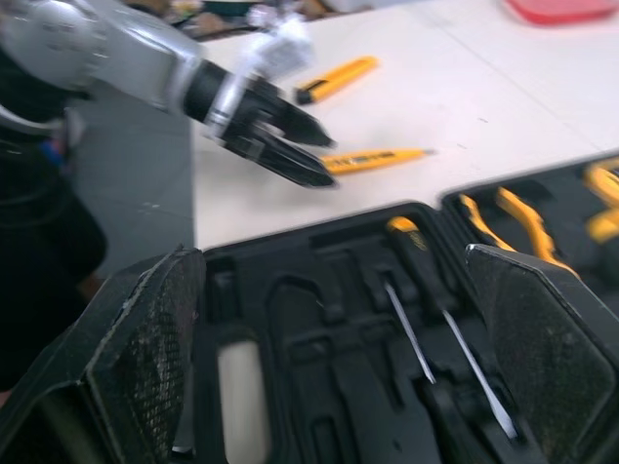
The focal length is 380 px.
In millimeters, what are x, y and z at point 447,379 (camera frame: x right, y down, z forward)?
(80, 86, 219)

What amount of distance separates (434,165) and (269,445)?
279mm

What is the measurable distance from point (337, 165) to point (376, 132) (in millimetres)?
80

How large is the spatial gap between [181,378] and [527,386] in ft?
0.226

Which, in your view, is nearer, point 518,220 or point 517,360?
point 517,360

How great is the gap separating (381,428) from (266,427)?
66mm

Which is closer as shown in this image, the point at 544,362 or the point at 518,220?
the point at 544,362

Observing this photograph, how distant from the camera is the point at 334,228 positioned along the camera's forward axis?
0.298 metres

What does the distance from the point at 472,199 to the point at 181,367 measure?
282mm

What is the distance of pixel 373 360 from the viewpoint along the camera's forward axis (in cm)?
23.2

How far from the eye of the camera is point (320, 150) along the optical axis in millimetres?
397

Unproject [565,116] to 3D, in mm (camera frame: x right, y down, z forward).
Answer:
(270, -122, 395)

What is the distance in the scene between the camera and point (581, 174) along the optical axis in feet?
1.008

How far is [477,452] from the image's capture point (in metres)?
0.190

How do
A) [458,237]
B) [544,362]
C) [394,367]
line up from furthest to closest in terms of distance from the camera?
[458,237]
[394,367]
[544,362]

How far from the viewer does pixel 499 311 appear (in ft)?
0.275

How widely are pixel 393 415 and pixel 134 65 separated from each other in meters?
0.285

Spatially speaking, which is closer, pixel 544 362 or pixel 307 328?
pixel 544 362

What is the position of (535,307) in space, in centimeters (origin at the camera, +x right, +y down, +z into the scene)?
(4.2, 1.4, 7.1)

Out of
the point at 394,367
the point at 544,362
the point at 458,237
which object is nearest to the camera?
the point at 544,362

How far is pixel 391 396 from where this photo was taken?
8.46 inches

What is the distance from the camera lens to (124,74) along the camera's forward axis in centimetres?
27.2

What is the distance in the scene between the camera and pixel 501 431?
7.75 inches
